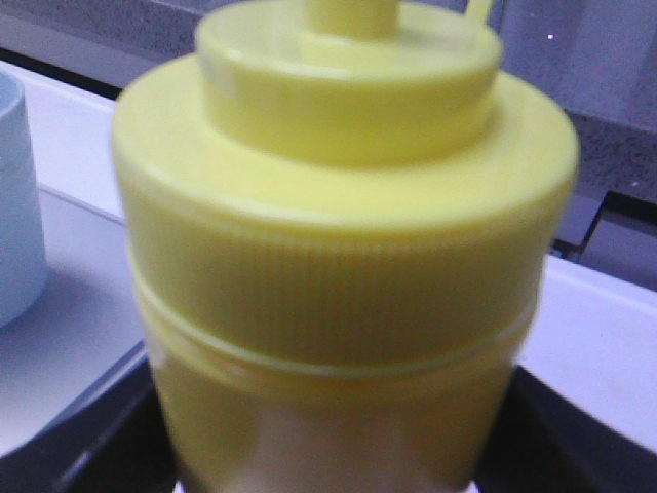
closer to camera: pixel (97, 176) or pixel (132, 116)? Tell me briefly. That would be pixel (132, 116).
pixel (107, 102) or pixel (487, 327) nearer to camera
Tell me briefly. Pixel (487, 327) is nearer.
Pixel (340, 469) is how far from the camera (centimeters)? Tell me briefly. Somewhere near 6.5 cm.
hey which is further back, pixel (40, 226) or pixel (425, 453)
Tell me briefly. I'd go with pixel (40, 226).
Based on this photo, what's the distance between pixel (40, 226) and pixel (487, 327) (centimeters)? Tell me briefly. They're about 18.4 cm apart.
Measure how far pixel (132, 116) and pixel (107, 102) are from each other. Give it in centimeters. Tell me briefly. Around 43.3 cm, point to point.
